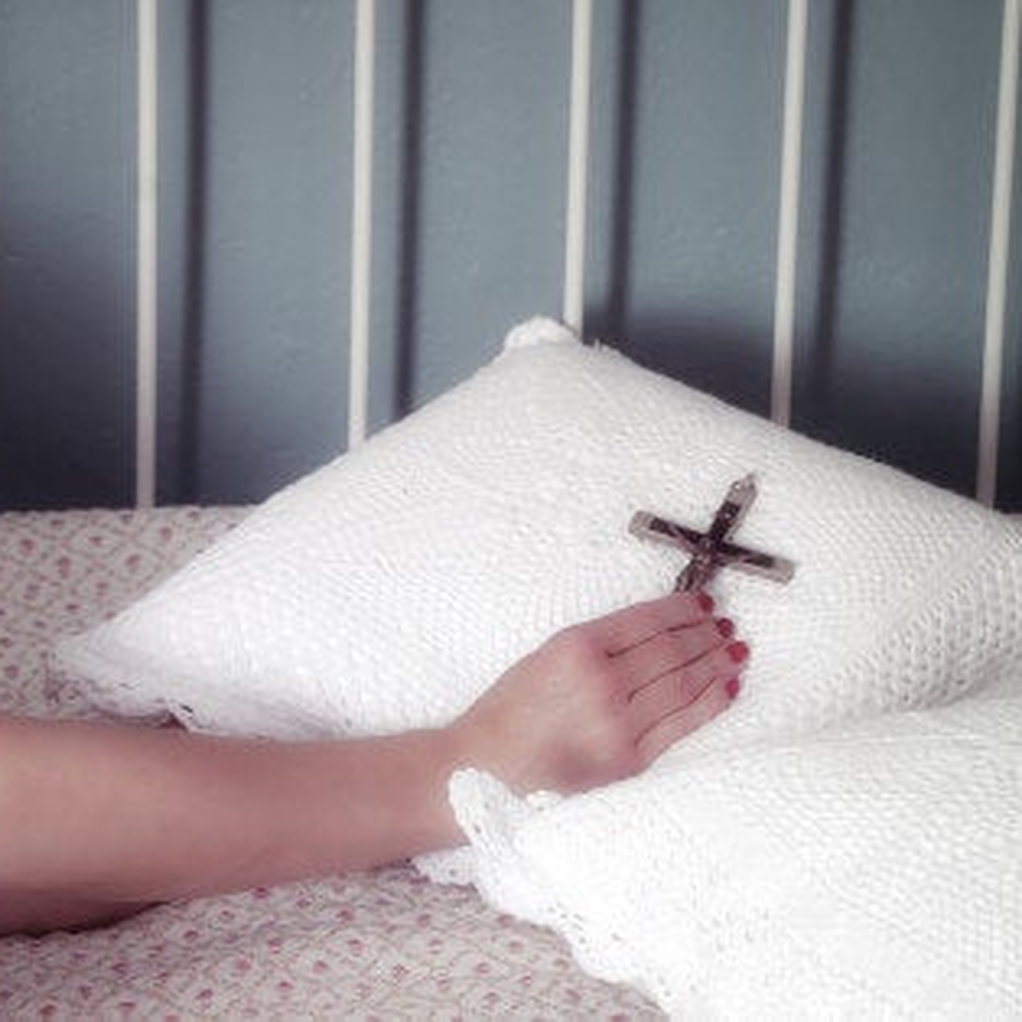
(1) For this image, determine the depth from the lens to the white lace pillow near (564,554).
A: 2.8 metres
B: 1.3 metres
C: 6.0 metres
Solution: B
